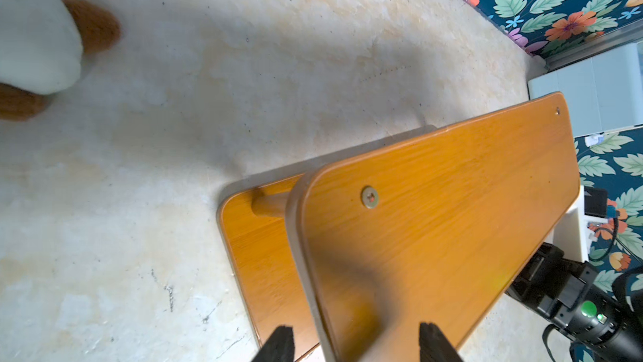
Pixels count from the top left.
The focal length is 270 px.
The plush toy sideways from the fingers: how far? Roughly is fine. Tell me briefly.
Looks like 0.16 m left.
To get the plush toy straight ahead of the gripper, up or down in its camera view? Tell me briefly.
Up in the wrist-cam view.
Looking down the gripper's axis, how far ahead of the tips is the plush toy? Roughly is fine. Tell me briefly.
Estimated 0.09 m.
